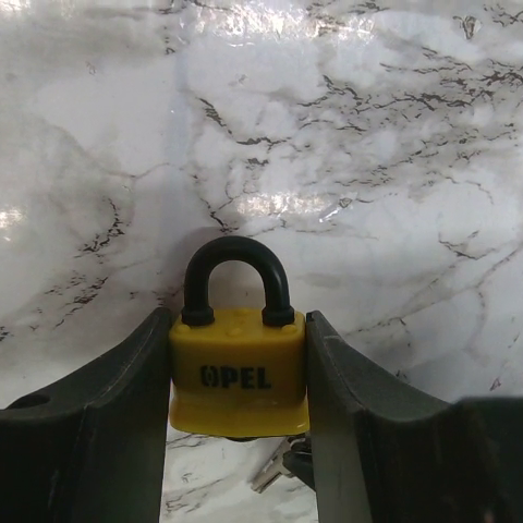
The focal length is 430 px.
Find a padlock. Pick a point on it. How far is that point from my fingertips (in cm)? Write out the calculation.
Where the fingertips would meet: pixel (241, 320), depth ~ 14.9 cm
Padlock: pixel (239, 359), depth ~ 12.9 cm
Forward = object depth - fingertip depth = 12.9 - 14.9 = -2.0 cm
Right of the fingertips ~ 0.0 cm
Down from the fingertips ~ 0.9 cm
Straight-line distance = sqrt(forward**2 + right**2 + down**2) = sqrt((-2.0)**2 + 0.0**2 + 0.9**2) = 2.2 cm
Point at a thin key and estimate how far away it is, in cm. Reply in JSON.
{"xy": [272, 471], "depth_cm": 20.4}
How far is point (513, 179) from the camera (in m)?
0.17
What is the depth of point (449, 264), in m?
0.18
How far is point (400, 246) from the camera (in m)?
0.17
